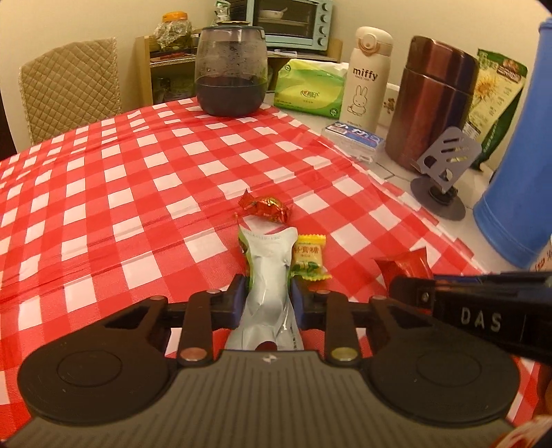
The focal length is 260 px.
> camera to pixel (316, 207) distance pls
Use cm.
24.5
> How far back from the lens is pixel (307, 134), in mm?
356
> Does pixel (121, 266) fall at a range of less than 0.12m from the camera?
no
